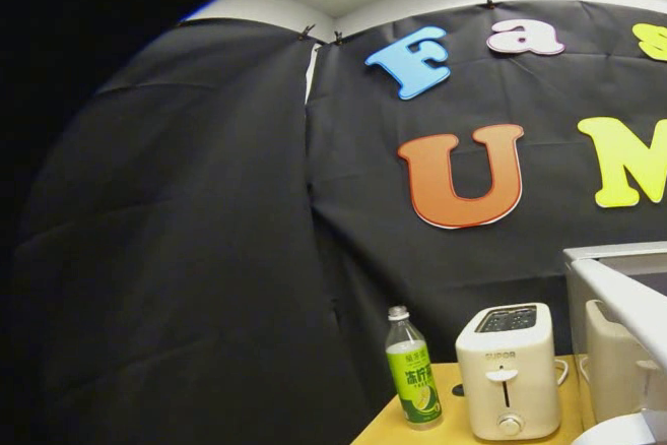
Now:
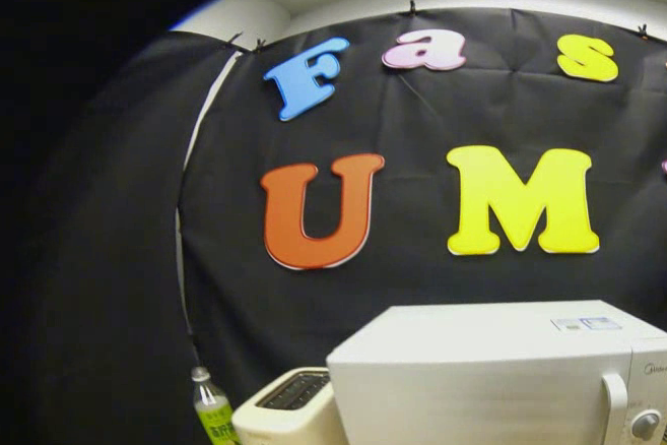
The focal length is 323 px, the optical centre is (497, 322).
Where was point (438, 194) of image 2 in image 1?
[577, 157]
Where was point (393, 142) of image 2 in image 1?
[525, 115]
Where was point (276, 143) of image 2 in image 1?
[404, 119]
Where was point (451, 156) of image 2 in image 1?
[581, 126]
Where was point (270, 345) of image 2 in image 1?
[425, 303]
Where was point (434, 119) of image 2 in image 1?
[556, 95]
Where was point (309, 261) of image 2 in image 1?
[465, 220]
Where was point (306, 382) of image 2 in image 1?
[505, 316]
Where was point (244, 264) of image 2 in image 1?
[390, 228]
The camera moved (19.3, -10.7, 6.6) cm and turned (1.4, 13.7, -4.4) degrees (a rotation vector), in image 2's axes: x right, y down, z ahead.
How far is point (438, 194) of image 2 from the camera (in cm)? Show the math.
Match in image 1: (577, 157)
Lens distortion: too large to triangulate
Estimated depth: about 64.9 cm
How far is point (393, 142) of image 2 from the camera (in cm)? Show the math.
Match in image 1: (525, 115)
Lens distortion: too large to triangulate
Estimated depth: about 60.3 cm
